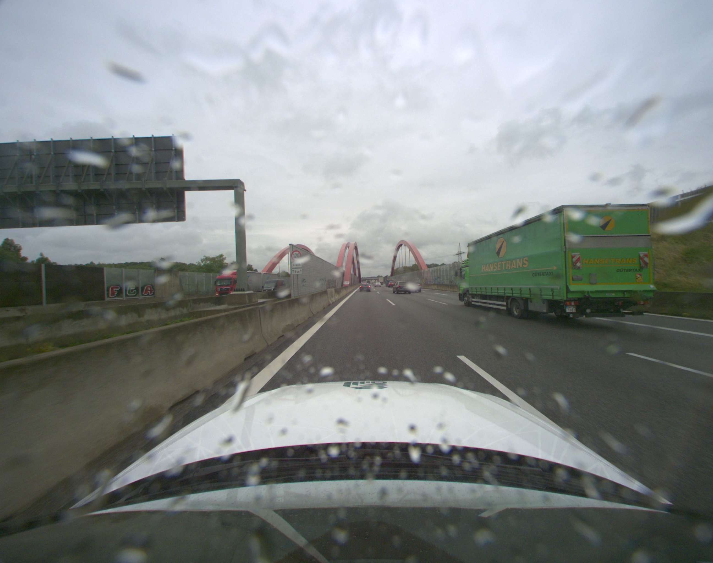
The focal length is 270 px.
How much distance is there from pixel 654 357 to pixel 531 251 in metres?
5.17

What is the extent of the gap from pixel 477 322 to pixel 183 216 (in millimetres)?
16648

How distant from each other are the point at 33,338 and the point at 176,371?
20.4 feet

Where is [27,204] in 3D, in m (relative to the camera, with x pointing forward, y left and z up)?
(15.65, 19.62, 4.38)

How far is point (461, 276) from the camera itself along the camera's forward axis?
54.1 ft

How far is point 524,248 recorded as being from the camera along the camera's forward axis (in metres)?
10.1

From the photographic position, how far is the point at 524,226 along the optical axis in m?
10.1

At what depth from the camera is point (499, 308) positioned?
39.6ft

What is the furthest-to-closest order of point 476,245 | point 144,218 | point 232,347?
point 144,218
point 476,245
point 232,347

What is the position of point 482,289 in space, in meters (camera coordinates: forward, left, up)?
(13.61, -6.18, -0.49)

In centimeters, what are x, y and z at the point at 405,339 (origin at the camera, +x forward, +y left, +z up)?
(696, -116, -155)

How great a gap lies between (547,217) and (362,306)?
10.5m

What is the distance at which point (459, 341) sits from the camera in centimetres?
674

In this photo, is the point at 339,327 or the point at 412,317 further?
the point at 412,317

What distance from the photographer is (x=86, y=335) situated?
301 inches

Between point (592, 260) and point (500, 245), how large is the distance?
4.76m

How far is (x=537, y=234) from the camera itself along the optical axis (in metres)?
9.39

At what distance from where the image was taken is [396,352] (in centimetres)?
575

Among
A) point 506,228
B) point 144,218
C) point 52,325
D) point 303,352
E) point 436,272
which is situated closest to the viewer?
point 303,352

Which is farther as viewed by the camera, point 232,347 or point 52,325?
point 52,325

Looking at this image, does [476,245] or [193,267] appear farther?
[193,267]

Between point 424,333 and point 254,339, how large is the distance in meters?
4.60

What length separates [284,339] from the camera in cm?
726
